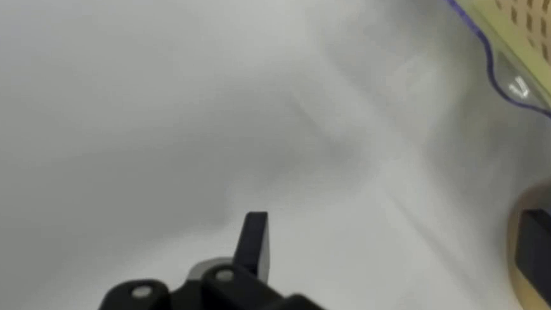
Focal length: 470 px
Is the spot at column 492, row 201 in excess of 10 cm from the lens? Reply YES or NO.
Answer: YES
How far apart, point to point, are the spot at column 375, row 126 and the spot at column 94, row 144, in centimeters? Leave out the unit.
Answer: 12.1
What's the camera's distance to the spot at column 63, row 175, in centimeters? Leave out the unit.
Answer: 16.6
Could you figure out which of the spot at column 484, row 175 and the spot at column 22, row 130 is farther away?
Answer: spot at column 484, row 175
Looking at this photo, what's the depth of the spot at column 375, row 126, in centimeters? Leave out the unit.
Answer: 21.7
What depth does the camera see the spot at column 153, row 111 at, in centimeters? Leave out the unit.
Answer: 18.1
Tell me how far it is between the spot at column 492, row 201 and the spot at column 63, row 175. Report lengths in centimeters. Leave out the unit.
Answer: 20.2
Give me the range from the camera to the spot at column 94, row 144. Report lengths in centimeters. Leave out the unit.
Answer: 17.1
